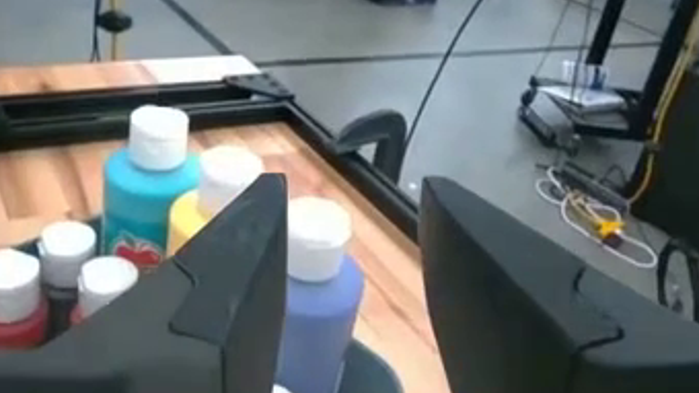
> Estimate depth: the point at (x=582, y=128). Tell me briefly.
The estimated depth of the point at (x=582, y=128) from the camera is 9.5 feet.
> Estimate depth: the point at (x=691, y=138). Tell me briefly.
The estimated depth of the point at (x=691, y=138) from the camera is 7.6 feet.
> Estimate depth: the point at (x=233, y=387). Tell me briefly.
The estimated depth of the point at (x=233, y=387) from the camera is 0.2 feet.
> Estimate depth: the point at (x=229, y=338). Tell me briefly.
The estimated depth of the point at (x=229, y=338) from the camera is 0.2 feet.
